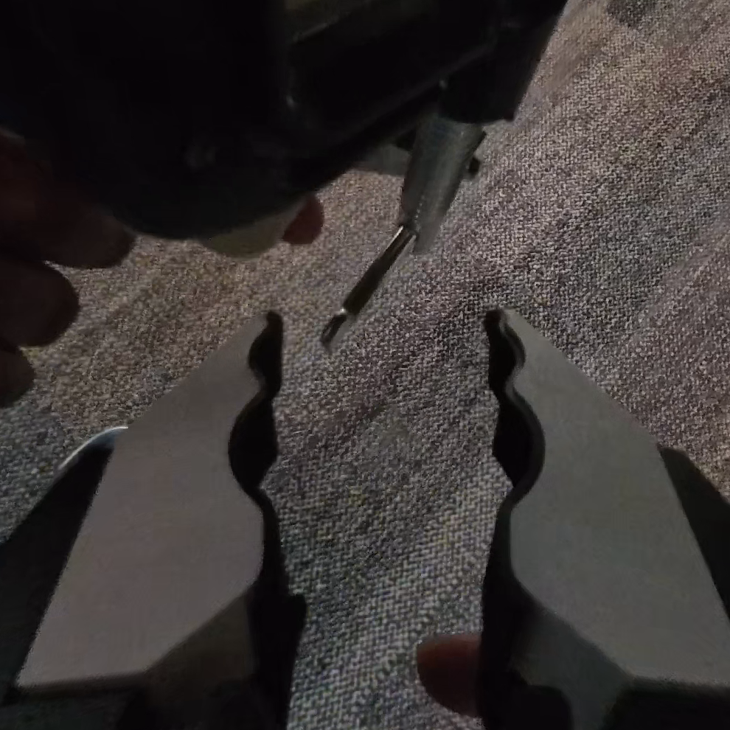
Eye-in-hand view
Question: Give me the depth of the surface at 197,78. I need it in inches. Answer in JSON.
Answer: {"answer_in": 2.6}

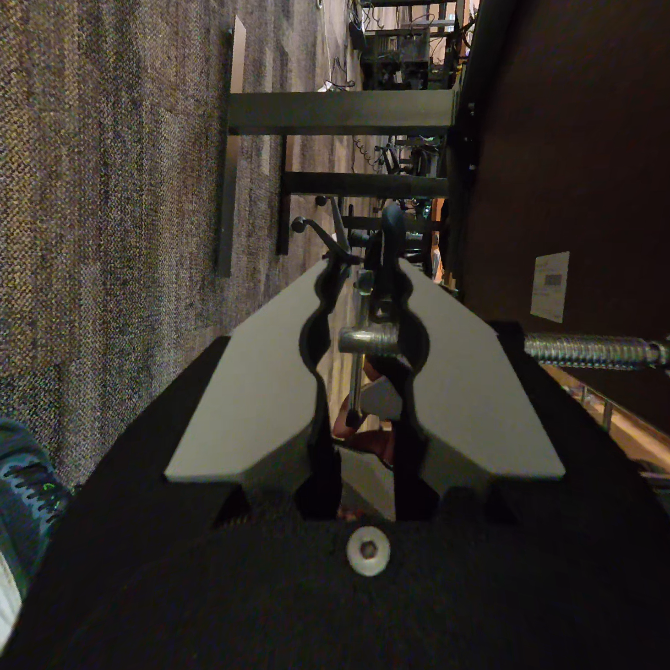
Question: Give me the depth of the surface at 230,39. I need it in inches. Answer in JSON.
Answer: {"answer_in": 39.0}

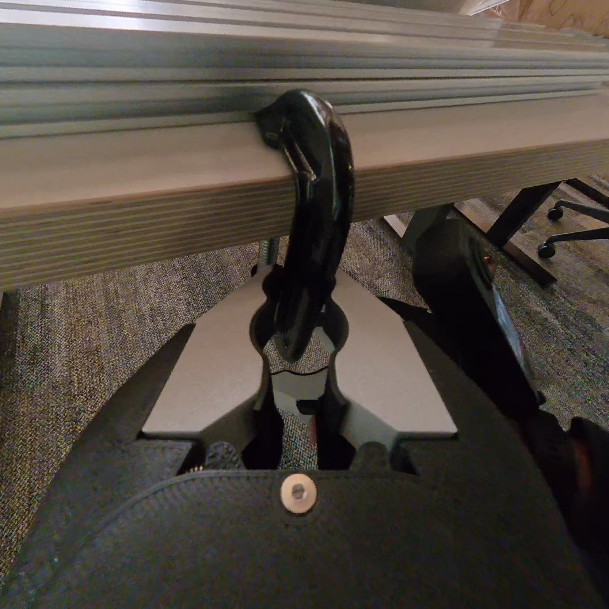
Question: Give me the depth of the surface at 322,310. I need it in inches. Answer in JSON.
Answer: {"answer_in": 4.9}

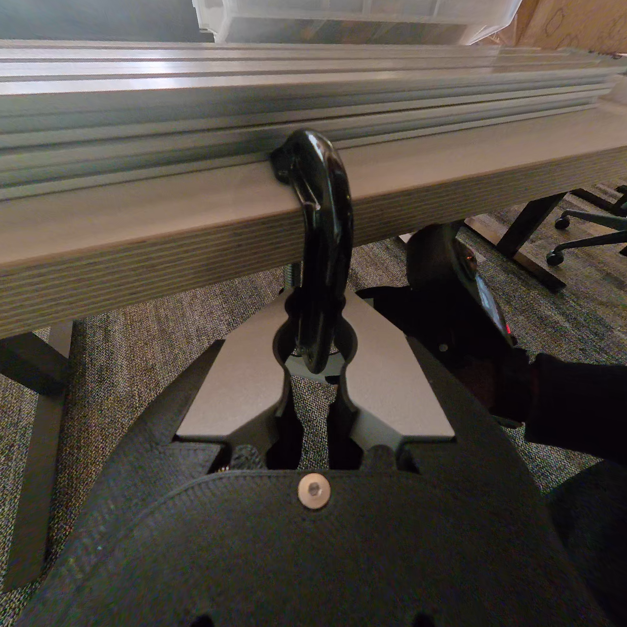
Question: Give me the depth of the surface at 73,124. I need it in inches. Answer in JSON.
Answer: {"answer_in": 3.9}

